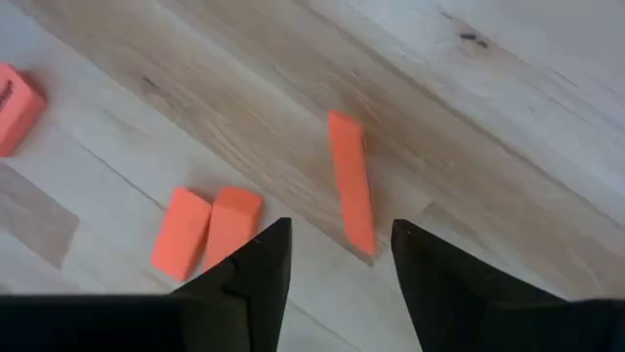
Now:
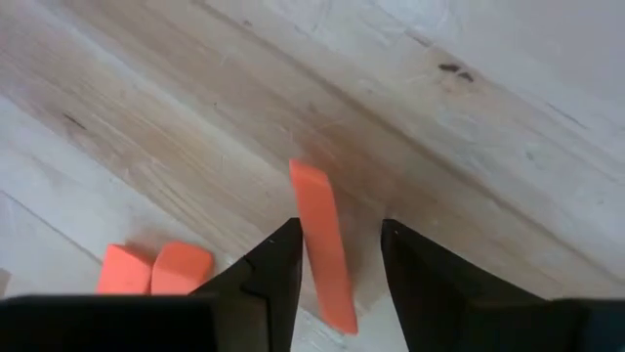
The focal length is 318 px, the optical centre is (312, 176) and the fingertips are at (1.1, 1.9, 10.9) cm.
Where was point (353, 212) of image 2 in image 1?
[382, 156]
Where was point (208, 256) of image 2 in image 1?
[259, 198]
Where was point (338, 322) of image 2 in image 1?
[360, 248]
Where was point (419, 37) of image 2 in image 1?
[444, 11]
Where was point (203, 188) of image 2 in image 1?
[257, 138]
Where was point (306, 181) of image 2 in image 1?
[341, 130]
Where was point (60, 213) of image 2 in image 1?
[130, 164]
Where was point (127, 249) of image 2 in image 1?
[191, 190]
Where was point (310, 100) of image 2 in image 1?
[352, 62]
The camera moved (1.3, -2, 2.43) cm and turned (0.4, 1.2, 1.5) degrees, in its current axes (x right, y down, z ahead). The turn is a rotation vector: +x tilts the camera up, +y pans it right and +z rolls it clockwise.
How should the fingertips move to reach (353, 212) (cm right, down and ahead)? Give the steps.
In image 1: (382, 156)
Lens distortion: small
Corrected for the turn = (382, 156) rotated by (-0.4, -1.2, -1.5) degrees = (375, 157)
Parallax in y = 157 - 212 = -55 px
Pixels from centre = 157 - 176 = -19 px
Depth = (focal length × move down - pixels from centre × move ahead) / parallax = (318 × (-2) - (-19) × 2.43) / (-55) = (-636 - (-46.17)) / (-55) = -589.83 / (-55) = 10.7 cm
Right of the camera = (x - centre x) × depth / focal length = (353 - 312) × 10.7 / 318 = 1.4 cm
Down from the camera = (y - centre y) × depth / focal length = (212 - 176) × 10.7 / 318 = 1.2 cm
From the fingertips = (right, down, depth) - fingertips = (1.4, 1.2, 10.7) - (1.1, 1.9, 10.9) = (0.3, -0.7, -0.2) cm
Between the fingers? yes
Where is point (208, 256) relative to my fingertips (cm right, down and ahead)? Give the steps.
In image 1: (259, 198)
Lens distortion: small
Corrected for the turn = (259, 198) rotated by (-0.4, -1.2, -1.5) degrees = (253, 202)
Parallax in y = 202 - 256 = -54 px
Pixels from centre = 202 - 176 = 26 px
Depth = (focal length × move down - pixels from centre × move ahead) / parallax = (318 × (-2) - 26 × 2.43) / (-54) = (-636 - 63.18) / (-54) = -699.18 / (-54) = 12.9 cm
Right of the camera = (x - centre x) × depth / focal length = (208 - 312) × 12.9 / 318 = -4.2 cm
Down from the camera = (y - centre y) × depth / focal length = (256 - 176) × 12.9 / 318 = 3.2 cm
From the fingertips = (right, down, depth) - fingertips = (-4.2, 3.2, 12.9) - (1.1, 1.9, 10.9) = (-5.3, 1.3, 2.0) cm
Between the fingers? no
